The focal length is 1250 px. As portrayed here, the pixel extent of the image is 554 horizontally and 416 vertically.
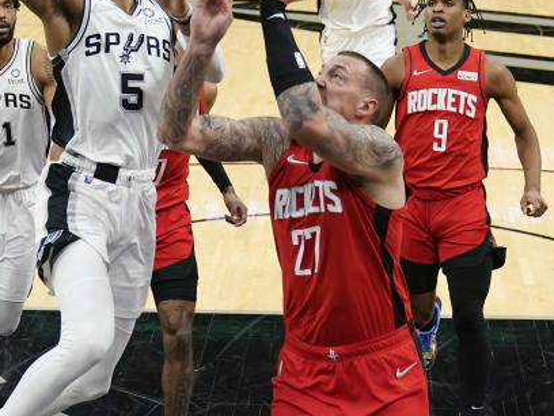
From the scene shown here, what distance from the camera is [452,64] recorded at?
4.98m

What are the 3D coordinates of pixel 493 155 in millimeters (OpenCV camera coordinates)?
(1459, -354, 8446)

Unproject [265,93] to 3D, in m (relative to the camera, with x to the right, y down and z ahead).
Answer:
(-0.09, -0.91, 9.88)

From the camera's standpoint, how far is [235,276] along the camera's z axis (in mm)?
6616

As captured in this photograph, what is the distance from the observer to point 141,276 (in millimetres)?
4398

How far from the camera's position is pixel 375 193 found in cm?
350

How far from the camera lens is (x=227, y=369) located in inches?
221

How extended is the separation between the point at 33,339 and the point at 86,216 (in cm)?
178

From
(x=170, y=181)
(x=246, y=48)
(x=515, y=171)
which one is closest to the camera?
(x=170, y=181)

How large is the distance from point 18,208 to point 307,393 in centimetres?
190

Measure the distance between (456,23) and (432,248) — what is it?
0.88 meters

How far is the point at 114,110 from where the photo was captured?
168 inches

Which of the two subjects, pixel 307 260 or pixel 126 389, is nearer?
pixel 307 260

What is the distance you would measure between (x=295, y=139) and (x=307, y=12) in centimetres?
976

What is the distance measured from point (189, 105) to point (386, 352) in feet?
2.96

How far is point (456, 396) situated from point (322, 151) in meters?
2.31

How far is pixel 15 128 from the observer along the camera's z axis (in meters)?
4.95

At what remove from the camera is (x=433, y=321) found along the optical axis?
17.7 feet

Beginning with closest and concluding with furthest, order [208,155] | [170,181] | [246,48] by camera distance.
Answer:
[208,155] < [170,181] < [246,48]

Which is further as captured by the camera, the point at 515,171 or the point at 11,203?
the point at 515,171

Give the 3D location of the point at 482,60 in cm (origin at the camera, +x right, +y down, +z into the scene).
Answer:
(82, -59, 497)

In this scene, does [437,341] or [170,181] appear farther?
[437,341]

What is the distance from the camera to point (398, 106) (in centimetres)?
503
